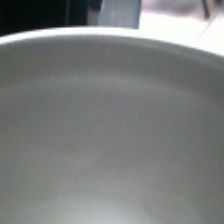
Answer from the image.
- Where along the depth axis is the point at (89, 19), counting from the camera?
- 4.9 ft from the camera.
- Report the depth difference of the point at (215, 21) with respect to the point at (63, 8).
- Around 5.9 ft deeper.
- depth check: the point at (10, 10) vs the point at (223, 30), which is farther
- The point at (223, 30), by depth.
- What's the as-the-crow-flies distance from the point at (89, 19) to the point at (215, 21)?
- 6.5 ft
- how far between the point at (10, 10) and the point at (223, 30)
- Close to 6.4 ft.
